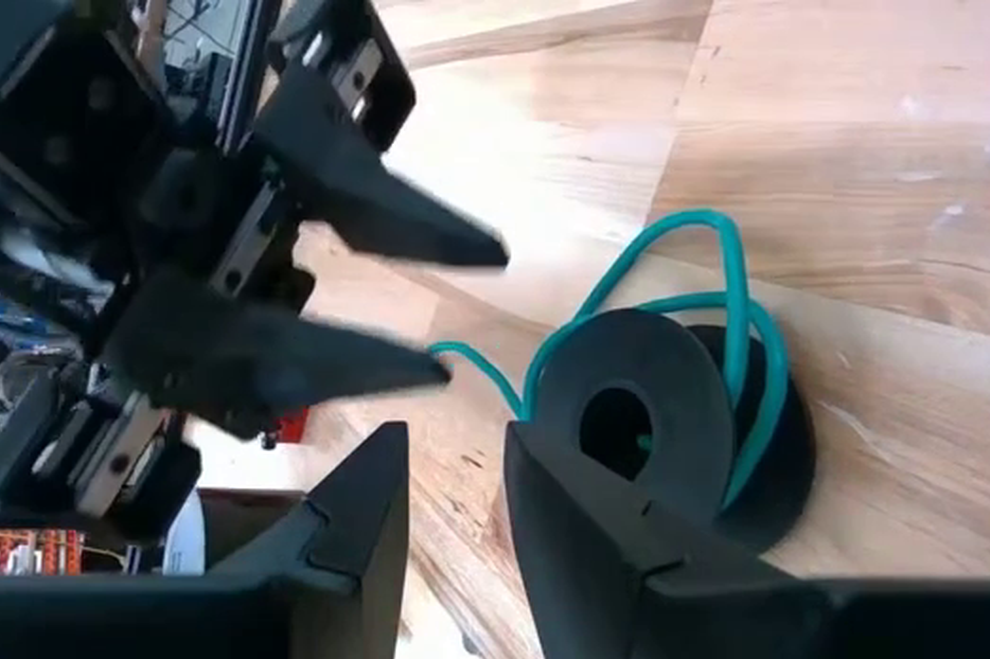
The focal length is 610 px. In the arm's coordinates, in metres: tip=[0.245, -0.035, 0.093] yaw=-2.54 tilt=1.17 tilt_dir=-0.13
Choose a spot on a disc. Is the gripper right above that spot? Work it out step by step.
Disc: at (570, 392)
Spot straight below the gripper: (698, 457)
Offset right in the image ≈ -0.039 m
Offset up in the image ≈ 0.022 m
Image right, in the arm's axes = (cos(yaw), sin(yaw)) = (cos(-2.54), sin(-2.54)) = (-0.824, -0.566)
Image up, in the arm's axes = (-sin(yaw), cos(yaw)) = (0.566, -0.824)
Move = offset right · image right + offset up · image up = -0.039 · (-0.824, -0.566) + 0.022 · (0.566, -0.824) = (0.045, 0.004) m
Target = tip + move = (0.245, -0.035) + (0.045, 0.004) = (0.290, -0.031) m
Length of the move = √(0.045² + 0.004²) = 0.045 m
Lined up (within 0.02 m)? 0.045 ≥ 0.02, so no
